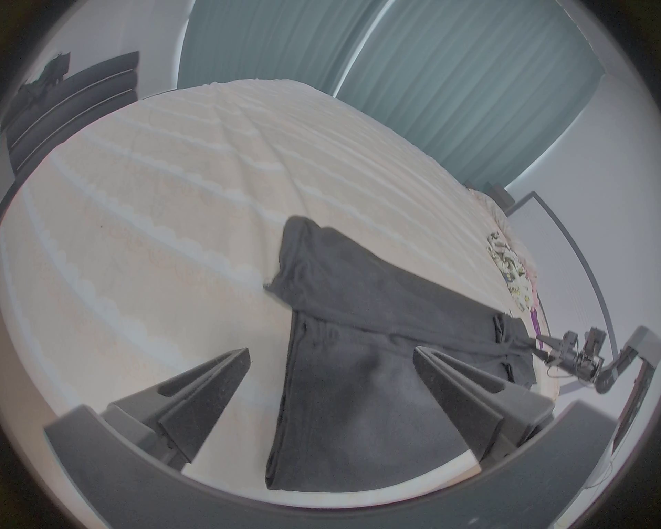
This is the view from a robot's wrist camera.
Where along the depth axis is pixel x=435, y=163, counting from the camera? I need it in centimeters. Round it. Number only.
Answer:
99
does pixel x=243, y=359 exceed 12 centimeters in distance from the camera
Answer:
no
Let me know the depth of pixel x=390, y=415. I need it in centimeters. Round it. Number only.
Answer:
11
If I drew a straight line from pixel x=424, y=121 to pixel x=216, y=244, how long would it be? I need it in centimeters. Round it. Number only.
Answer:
166
